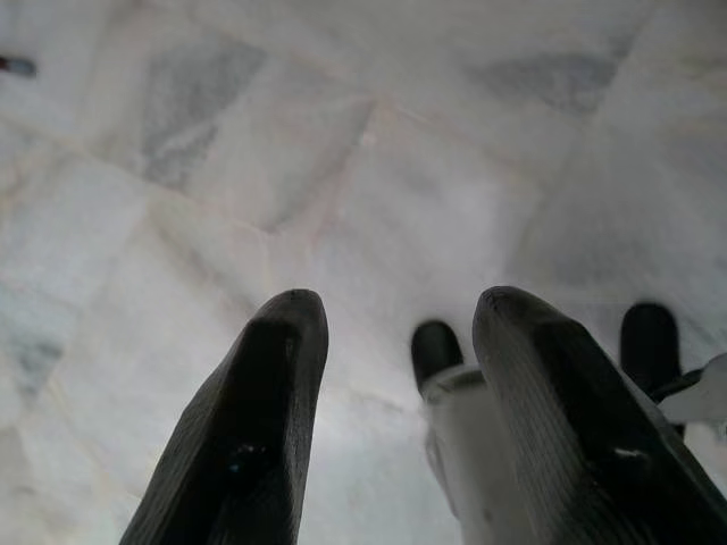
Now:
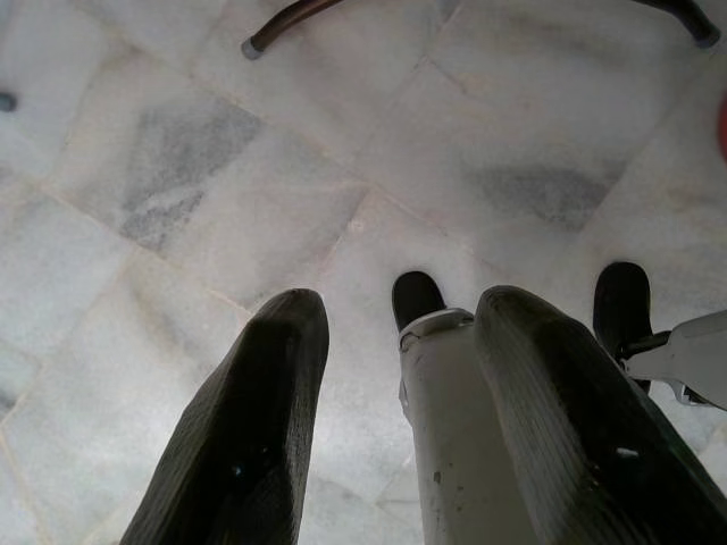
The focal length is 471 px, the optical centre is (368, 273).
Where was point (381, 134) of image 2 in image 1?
[381, 46]
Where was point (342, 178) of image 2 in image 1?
[348, 95]
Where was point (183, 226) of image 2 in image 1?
[201, 162]
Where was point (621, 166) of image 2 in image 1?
[627, 42]
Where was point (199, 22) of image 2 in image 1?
out of view
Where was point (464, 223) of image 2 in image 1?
[473, 121]
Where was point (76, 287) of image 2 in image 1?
[107, 235]
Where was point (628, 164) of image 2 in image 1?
[634, 38]
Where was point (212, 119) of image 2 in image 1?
[218, 56]
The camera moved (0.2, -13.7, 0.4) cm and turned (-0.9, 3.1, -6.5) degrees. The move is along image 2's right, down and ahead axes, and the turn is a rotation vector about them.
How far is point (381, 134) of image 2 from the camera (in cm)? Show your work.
In image 1: (381, 46)
Lens distortion: small
With the camera's turn undone = (381, 46) rotated by (0.9, -3.1, 6.5) degrees = (382, 39)
Shift in y = 39 - 134 = -95 px
Pixels from centre = 39 - 273 = -234 px
Depth = (focal length * move down - pixels from centre * move ahead) / shift = (471 * (-13.7) - (-234) * 0.4) / (-95) = (-6452.7 - (-93.6)) / (-95) = -6359.1 / (-95) = 66.9 cm
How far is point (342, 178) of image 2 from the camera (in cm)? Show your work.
In image 1: (348, 95)
Lens distortion: small
With the camera's turn undone = (348, 95) rotated by (0.9, -3.1, 6.5) degrees = (343, 83)
Shift in y = 83 - 178 = -95 px
Pixels from centre = 83 - 273 = -190 px
Depth = (focal length * move down - pixels from centre * move ahead) / shift = (471 * (-13.7) - (-190) * 0.4) / (-95) = (-6452.7 - (-76)) / (-95) = -6376.7 / (-95) = 67.1 cm
